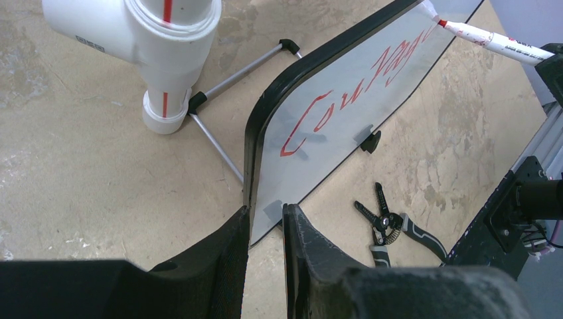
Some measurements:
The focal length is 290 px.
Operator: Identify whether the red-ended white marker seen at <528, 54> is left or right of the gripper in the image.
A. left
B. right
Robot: B
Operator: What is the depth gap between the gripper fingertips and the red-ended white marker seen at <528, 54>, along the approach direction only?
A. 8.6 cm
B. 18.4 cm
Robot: A
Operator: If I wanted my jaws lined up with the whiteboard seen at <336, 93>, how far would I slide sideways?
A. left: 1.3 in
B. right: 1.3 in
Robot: B
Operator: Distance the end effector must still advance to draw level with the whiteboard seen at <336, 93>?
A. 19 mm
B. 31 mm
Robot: B
